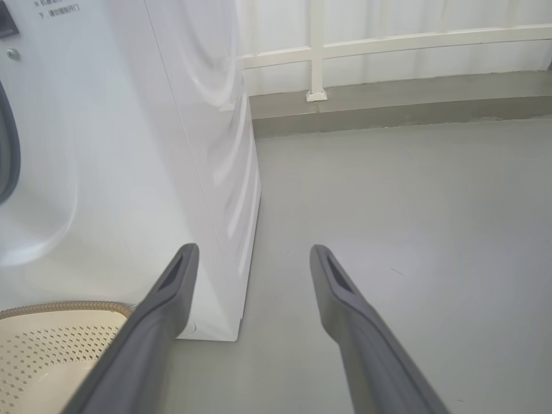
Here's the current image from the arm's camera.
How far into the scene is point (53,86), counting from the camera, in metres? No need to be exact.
0.20 metres
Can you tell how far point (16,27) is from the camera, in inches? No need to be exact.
7 inches
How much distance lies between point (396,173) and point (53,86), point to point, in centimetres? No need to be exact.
78 centimetres
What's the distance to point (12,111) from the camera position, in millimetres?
227 millimetres
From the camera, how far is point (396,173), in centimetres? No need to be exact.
81 centimetres
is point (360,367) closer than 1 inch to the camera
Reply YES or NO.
NO
